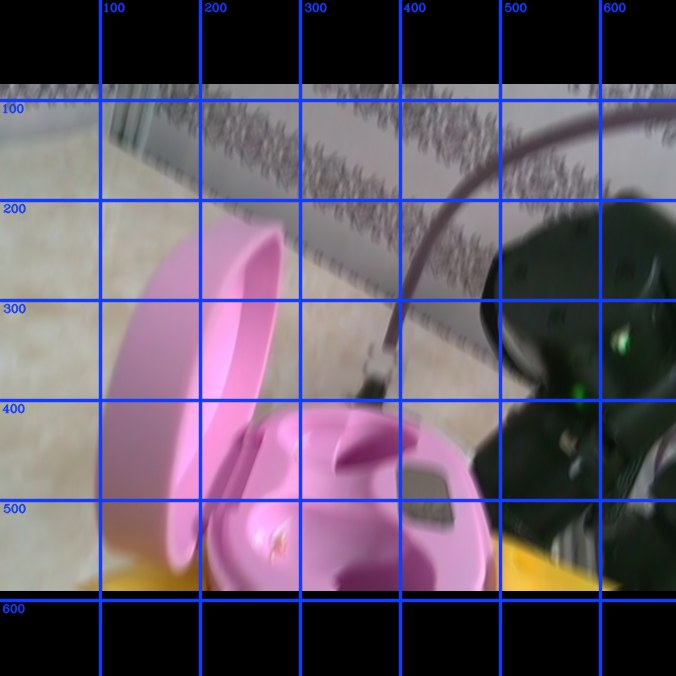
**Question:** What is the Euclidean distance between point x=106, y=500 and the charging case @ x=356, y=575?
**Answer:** approx. 1.4 inches

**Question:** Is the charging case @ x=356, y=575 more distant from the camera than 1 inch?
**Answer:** yes

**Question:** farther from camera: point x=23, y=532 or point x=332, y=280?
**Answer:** point x=332, y=280

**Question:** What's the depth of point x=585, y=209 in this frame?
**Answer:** approx. 26.5 inches

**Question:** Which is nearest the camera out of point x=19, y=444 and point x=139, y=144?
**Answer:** point x=19, y=444

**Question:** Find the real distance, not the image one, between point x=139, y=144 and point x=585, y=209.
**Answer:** approx. 24.3 inches

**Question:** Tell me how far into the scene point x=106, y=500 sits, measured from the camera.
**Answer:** approx. 2.3 inches

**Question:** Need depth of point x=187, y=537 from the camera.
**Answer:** approx. 2.8 inches

